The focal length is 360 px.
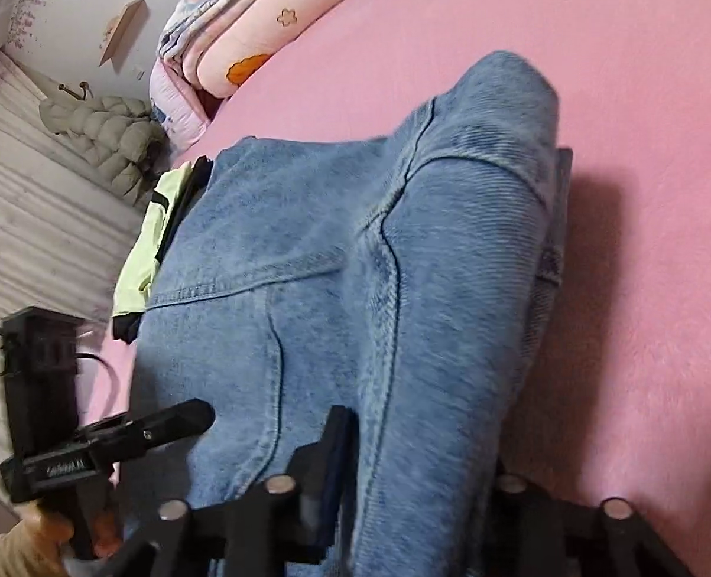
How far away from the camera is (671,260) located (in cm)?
8.9

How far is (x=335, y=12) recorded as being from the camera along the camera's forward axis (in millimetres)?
783

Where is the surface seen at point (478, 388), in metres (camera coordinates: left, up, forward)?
(-0.026, -0.021, 0.072)

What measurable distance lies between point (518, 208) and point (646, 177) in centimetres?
8.2

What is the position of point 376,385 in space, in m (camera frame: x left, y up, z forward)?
(-0.005, -0.023, 0.083)

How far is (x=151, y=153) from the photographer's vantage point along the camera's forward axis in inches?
67.48

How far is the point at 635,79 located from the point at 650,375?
152 mm

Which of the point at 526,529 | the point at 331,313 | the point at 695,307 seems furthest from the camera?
the point at 331,313

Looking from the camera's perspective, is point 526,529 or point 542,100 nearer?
point 526,529

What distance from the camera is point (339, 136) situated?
1.011 ft

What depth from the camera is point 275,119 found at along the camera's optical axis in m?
0.513

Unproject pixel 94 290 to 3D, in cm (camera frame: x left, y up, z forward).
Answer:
(150.8, 3.0, 169.9)

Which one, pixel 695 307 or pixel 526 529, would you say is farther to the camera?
pixel 695 307

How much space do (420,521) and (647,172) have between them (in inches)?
5.83

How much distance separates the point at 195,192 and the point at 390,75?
0.325 metres

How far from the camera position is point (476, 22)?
0.830 feet

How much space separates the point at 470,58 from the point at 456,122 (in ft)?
0.630

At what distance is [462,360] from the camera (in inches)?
2.92

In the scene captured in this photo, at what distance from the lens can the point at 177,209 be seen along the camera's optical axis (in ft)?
1.578

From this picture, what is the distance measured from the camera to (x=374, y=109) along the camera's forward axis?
0.289 m

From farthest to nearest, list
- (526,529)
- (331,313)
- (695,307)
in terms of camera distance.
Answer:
(331,313) → (695,307) → (526,529)

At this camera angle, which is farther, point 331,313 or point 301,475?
point 331,313

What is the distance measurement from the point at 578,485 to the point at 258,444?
116mm
